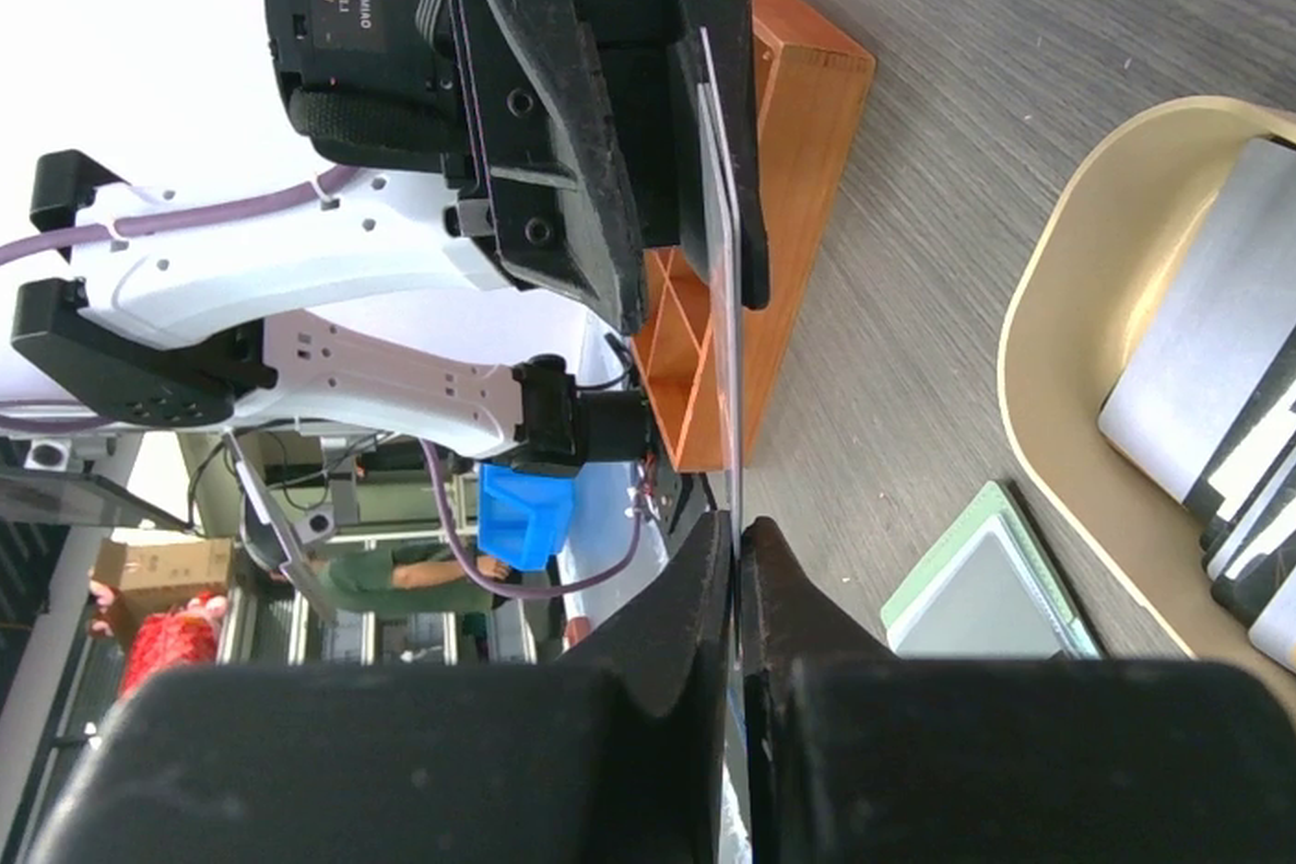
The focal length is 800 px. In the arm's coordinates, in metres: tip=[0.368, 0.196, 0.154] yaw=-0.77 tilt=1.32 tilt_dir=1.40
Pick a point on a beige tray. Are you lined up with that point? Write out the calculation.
Beige tray: at (1147, 181)
Spot straight below the gripper: (1196, 512)
Error right in the picture ≈ 0.001 m
Error up in the picture ≈ 0.084 m
Picture right, in the arm's axes = (cos(yaw), sin(yaw)) = (cos(-0.77), sin(-0.77)) = (0.718, -0.696)
Picture up, in the arm's axes = (-sin(yaw), cos(yaw)) = (0.696, 0.718)
Move = error right × picture right + error up × picture up = 0.001 × (0.718, -0.696) + 0.084 × (0.696, 0.718) = (0.059, 0.060) m
Goal = tip + move = (0.368, 0.196) + (0.059, 0.060) = (0.427, 0.256) m
Distance to move = √(0.059² + 0.060²) = 0.084 m
Lined up (within 0.02 m)? 0.084 ≥ 0.02, so no
